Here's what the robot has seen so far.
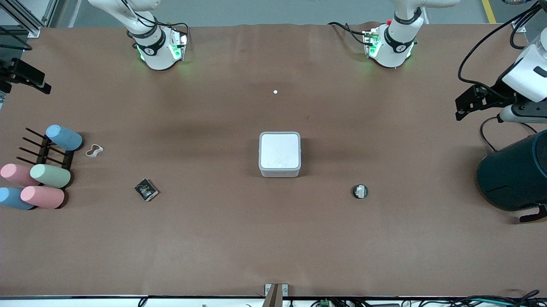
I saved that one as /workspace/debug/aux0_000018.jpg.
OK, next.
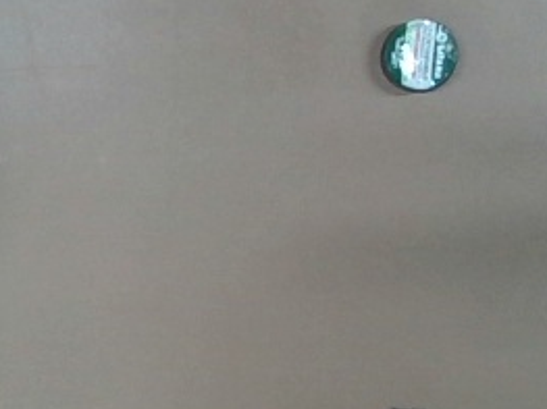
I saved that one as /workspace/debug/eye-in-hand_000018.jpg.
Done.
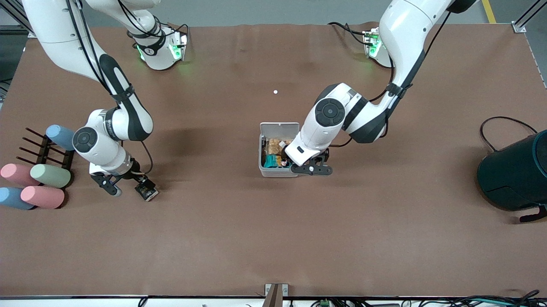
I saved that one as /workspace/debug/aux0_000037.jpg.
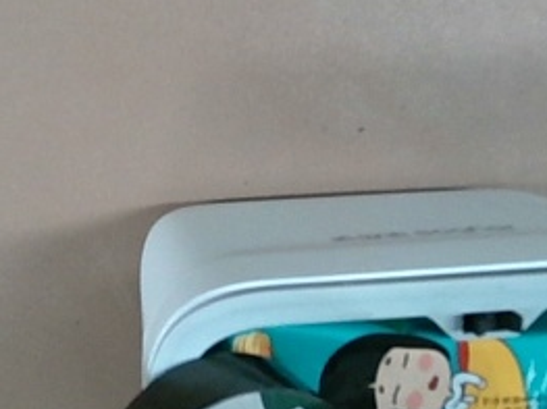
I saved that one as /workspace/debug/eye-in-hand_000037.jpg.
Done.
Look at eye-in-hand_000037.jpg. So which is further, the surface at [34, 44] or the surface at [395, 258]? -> The surface at [34, 44]
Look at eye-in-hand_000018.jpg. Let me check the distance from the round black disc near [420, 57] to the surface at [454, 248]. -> Around 14.8 cm
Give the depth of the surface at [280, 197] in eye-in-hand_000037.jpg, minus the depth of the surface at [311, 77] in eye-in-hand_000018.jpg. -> -32.2 cm
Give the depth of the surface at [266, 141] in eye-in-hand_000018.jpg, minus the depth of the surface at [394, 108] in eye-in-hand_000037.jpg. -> 32.8 cm
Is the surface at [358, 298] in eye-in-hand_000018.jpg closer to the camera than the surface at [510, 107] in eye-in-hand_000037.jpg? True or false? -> False
